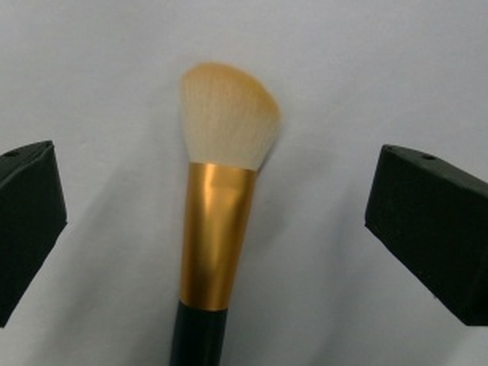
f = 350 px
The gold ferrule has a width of 2.0 cm.
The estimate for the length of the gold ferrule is 4.8 cm.
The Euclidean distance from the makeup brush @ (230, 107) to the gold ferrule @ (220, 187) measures 3.0 cm.
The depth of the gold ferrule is 11.4 cm.
